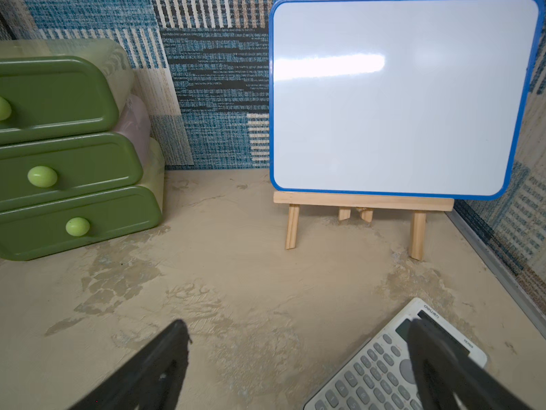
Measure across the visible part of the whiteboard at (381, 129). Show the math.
Actual size ≈ 29.9 cm
Edge pixels: (270, 129), (520, 129)
Size in the image = 520 - 270 = 250 px
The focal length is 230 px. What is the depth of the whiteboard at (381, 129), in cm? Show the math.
Distance = focal length · actual size / size in the image = 230 · 29.9 / 250 = 27.5 cm
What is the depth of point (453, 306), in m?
0.275
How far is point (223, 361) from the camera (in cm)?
23.1
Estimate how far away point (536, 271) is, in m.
0.322
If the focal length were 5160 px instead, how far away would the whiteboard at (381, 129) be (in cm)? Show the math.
Distance = focal length · actual size / size in the image = 5160 · 29.9 / 250 = 617.1 cm
